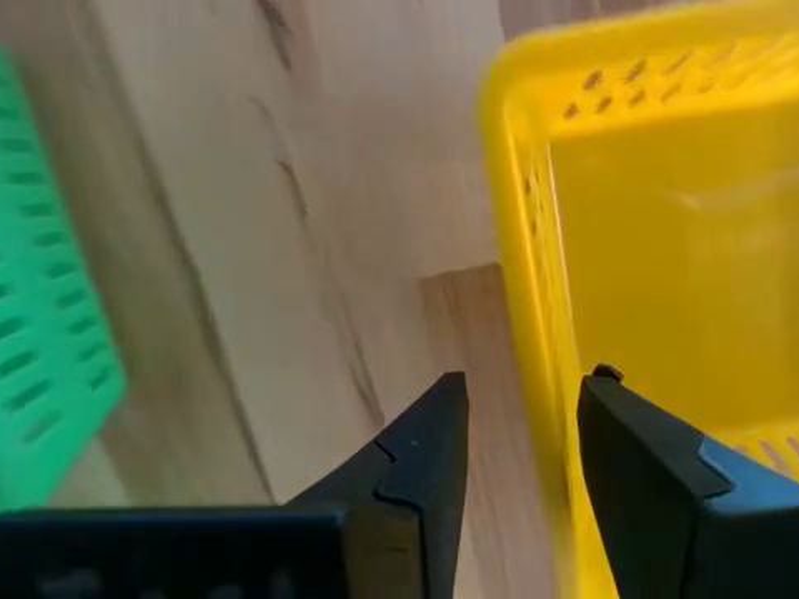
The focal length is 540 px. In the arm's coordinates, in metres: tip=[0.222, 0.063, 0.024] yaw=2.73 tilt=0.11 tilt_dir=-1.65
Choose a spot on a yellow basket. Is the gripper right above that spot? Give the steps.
Yellow basket: at (743, 147)
Spot straight below the gripper: (518, 335)
Error right in the image ≈ 0.055 m
Error up in the image ≈ 0.049 m
Image right, in the arm's axes = (cos(yaw), sin(yaw)) = (cos(2.73), sin(2.73)) = (-0.916, 0.400)
Image up, in the arm's axes = (-sin(yaw), cos(yaw)) = (-0.400, -0.916)
Move = error right * image right + error up * image up = 0.055 * (-0.916, 0.400) + 0.049 * (-0.400, -0.916) = (-0.070, -0.023) m
New position = tip + move = (0.222, 0.063) + (-0.070, -0.023) = (0.152, 0.040) m
Distance to move = sqrt((-0.070)^2 + (-0.023)^2) = 0.074 m
Lined up (within 0.02 m)? 0.074 >= 0.02, so no
